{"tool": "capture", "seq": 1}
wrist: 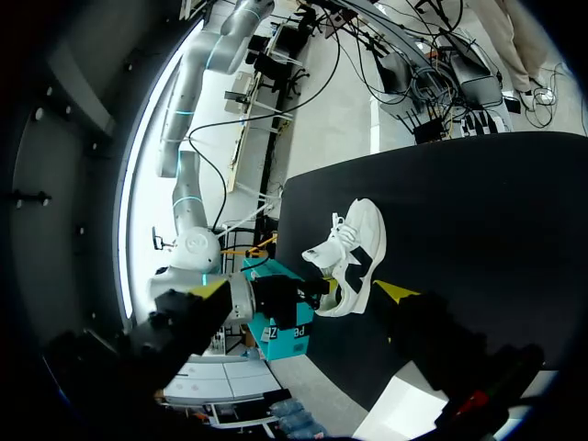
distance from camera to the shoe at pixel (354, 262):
39 cm.
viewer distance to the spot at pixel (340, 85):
188 cm.
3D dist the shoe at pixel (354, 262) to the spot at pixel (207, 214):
310 cm.
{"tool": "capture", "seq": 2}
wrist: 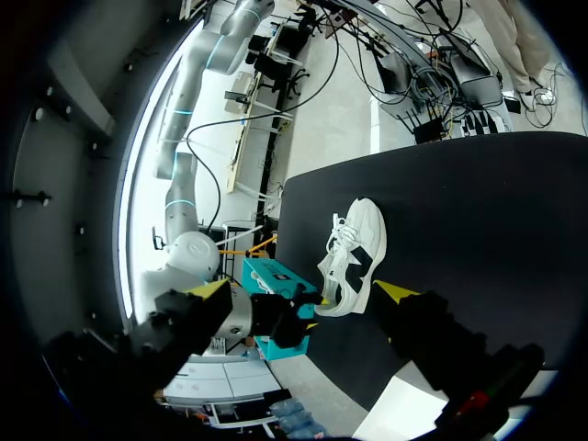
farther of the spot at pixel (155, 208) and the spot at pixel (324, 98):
The spot at pixel (155, 208).
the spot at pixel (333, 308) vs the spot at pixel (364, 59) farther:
The spot at pixel (364, 59).
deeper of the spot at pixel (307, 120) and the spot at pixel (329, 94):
The spot at pixel (307, 120).
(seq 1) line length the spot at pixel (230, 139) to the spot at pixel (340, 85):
214 cm.
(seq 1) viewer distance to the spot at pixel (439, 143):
30 cm.
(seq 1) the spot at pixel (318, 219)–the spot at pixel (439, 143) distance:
45 cm.
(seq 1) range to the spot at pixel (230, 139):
313 cm.
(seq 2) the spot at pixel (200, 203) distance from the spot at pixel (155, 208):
82 cm.
